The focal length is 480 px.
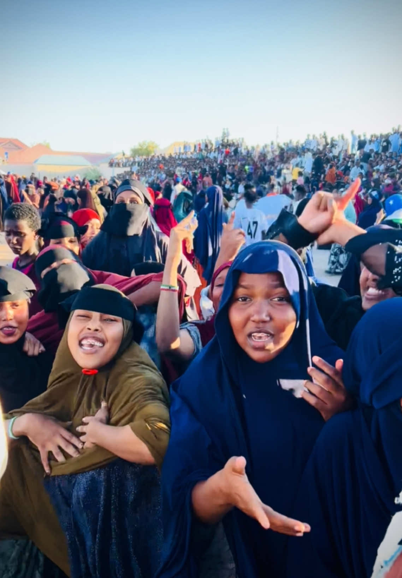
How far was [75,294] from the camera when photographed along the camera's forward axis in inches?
90.4

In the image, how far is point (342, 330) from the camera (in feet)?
6.62

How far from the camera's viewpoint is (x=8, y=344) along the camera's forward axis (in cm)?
216

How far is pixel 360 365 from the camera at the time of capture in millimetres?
1418

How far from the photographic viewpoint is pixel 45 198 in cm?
1380

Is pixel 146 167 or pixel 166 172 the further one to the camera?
pixel 146 167

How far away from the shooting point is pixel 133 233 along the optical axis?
3678 mm

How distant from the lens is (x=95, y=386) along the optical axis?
1.93 meters

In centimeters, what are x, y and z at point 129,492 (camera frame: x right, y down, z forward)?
(-27, 78, 184)

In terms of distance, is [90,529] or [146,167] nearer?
[90,529]

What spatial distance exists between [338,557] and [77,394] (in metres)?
1.11

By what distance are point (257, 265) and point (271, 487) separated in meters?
0.74

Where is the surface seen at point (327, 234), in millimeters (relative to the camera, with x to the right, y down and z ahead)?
(552, -240, 2107)

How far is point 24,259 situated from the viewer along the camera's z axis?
3336 mm

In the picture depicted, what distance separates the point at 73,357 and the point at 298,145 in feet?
79.3

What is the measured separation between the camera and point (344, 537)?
1466 mm

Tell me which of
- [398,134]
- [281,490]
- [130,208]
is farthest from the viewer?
[398,134]

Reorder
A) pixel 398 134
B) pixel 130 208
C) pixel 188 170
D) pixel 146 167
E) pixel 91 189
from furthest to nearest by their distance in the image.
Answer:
pixel 146 167 → pixel 188 170 → pixel 398 134 → pixel 91 189 → pixel 130 208

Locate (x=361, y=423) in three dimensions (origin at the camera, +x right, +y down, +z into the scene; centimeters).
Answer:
(48, 40, 143)

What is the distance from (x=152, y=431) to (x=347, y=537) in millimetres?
713

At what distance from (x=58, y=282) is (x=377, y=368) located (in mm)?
1654

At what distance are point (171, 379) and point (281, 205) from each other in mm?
5703

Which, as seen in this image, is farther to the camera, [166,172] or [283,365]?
[166,172]
